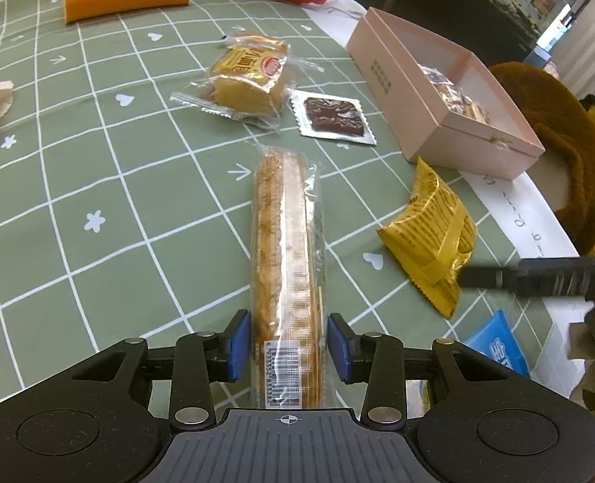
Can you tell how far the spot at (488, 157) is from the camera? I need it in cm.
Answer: approximately 29.9 centimeters
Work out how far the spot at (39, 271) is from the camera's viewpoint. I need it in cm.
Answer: approximately 13.9 centimeters
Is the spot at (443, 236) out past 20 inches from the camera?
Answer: nope
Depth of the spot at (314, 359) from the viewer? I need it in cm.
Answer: approximately 13.2 centimeters
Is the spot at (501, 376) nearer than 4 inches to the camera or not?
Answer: yep
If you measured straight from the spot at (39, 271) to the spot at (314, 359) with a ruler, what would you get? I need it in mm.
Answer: approximately 153 millimeters
